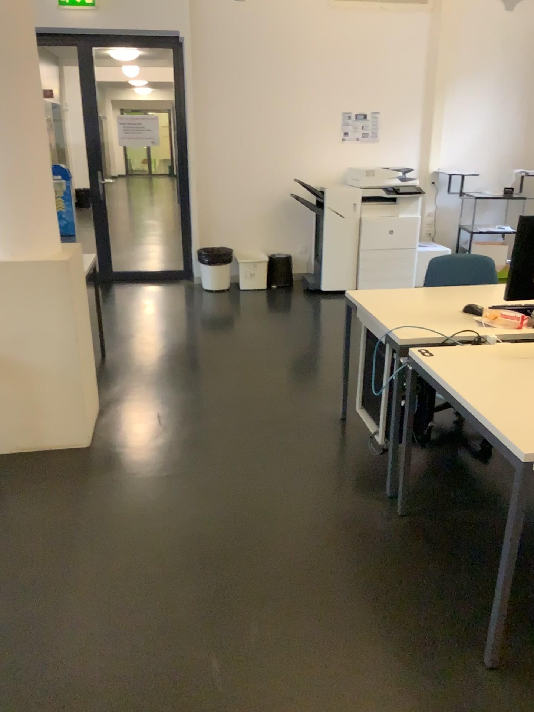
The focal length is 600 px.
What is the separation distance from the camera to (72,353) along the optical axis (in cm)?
284

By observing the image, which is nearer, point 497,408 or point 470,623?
point 497,408

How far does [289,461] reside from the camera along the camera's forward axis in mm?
2871

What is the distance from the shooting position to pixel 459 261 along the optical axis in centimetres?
324

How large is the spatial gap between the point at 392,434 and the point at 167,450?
1.14 meters

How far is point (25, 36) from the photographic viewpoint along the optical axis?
8.36 ft

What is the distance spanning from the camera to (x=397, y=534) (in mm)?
2342

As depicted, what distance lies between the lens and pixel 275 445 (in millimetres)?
3023

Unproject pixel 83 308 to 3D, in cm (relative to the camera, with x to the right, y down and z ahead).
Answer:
(-86, -19, 282)

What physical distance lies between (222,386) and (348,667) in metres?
2.15

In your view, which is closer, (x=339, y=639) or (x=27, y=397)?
(x=339, y=639)

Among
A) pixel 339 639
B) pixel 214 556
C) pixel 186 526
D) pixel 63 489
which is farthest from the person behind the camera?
pixel 63 489

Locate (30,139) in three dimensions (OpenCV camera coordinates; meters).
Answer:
(-1.03, -0.91, 2.60)

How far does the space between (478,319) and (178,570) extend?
160cm

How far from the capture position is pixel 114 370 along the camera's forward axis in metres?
3.95

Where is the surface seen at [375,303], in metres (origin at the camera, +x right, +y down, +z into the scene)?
(0.52, -0.21, 2.81)

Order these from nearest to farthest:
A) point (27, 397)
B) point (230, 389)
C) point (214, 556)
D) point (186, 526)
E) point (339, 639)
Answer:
point (339, 639) < point (214, 556) < point (186, 526) < point (27, 397) < point (230, 389)

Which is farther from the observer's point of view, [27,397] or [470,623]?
[27,397]

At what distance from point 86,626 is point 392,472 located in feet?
4.23

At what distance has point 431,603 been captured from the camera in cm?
199

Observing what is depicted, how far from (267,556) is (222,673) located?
0.53m

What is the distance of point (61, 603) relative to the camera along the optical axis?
1989 millimetres

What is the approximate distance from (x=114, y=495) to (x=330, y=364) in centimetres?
198
